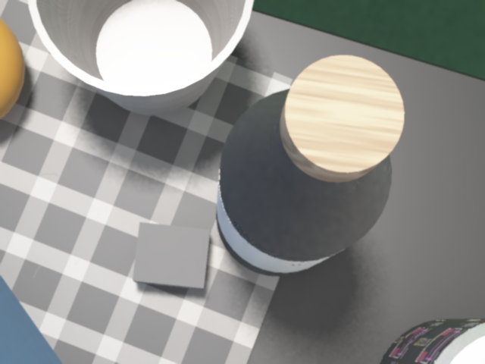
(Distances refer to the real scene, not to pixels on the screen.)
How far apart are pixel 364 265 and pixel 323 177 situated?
0.227 meters

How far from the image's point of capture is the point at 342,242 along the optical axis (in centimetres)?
32.0

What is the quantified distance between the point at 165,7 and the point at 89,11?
0.043 m

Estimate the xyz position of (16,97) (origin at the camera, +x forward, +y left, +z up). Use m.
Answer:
(0.442, 0.106, 0.039)

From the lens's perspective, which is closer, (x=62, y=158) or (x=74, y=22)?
(x=74, y=22)

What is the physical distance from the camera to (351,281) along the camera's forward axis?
0.465 meters

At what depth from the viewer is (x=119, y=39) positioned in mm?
471

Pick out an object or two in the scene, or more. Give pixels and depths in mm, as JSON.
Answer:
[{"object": "block", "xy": [171, 255], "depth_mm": 441}]

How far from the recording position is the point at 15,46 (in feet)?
1.430

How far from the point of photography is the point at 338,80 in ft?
0.782

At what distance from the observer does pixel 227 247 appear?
0.446 metres

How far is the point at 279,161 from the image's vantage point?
272 mm

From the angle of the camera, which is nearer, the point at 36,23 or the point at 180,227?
the point at 36,23

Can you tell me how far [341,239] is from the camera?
0.317 meters

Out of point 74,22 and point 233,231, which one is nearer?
point 233,231

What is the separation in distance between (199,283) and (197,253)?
1.4 cm

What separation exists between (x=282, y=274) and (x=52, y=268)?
11.2 cm

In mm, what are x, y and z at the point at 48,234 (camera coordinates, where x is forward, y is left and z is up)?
(460, 94, -26)
